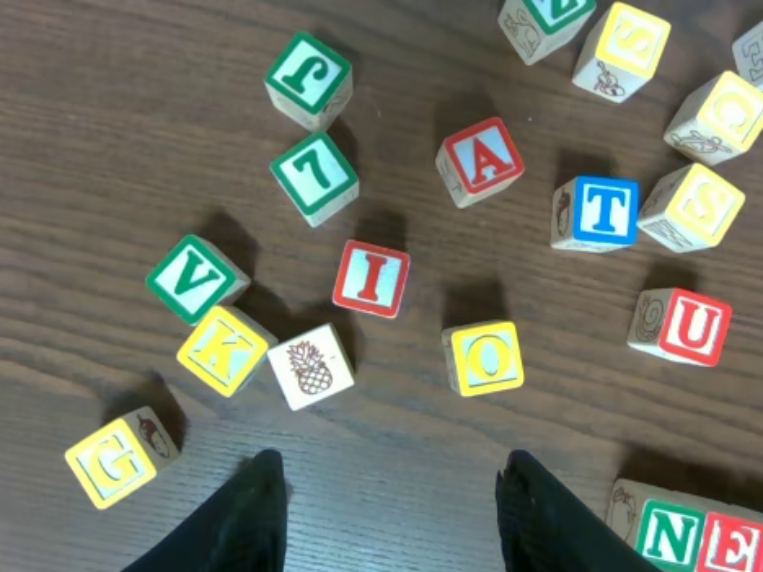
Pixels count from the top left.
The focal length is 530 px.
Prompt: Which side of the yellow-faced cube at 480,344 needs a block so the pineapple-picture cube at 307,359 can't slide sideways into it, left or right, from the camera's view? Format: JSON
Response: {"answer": "left"}

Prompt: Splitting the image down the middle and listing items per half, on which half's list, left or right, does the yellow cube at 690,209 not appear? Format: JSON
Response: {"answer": "left"}

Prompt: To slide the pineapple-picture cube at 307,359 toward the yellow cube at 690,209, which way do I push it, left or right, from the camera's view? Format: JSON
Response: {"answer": "right"}

